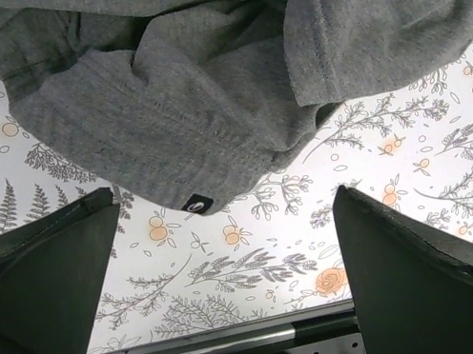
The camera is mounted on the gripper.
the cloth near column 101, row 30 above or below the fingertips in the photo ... above
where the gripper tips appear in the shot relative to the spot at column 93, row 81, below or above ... below
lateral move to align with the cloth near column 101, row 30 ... left 2.7 in
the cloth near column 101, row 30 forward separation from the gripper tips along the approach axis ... 3.8 in
